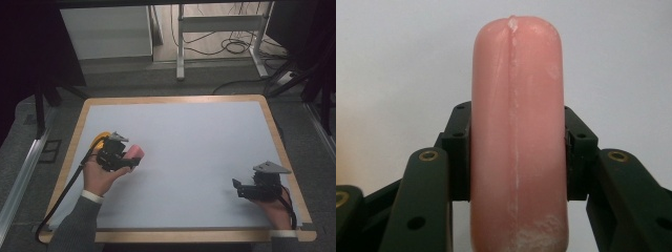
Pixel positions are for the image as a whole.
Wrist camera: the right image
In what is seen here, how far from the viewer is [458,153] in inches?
3.04

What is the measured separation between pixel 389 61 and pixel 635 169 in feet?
0.676

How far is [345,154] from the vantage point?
169mm

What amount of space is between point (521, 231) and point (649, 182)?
0.038 metres

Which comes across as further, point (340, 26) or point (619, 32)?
point (619, 32)

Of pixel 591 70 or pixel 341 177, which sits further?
pixel 591 70

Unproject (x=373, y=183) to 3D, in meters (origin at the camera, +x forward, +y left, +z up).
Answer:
(0.166, 0.098, -0.043)

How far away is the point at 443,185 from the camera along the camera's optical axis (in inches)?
2.43

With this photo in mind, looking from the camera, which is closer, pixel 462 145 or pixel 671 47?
pixel 462 145

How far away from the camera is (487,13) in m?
0.234

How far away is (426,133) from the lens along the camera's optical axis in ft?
0.603

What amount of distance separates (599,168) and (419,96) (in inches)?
6.44

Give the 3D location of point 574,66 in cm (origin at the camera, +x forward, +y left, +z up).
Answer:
(22.7, -7.0, 5.8)

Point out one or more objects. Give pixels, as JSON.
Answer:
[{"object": "smooth pink sausage-shaped block", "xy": [517, 130]}]

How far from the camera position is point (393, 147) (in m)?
0.176

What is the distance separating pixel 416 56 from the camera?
0.206 meters

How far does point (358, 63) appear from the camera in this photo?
0.641 feet

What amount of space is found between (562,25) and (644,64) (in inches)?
3.70
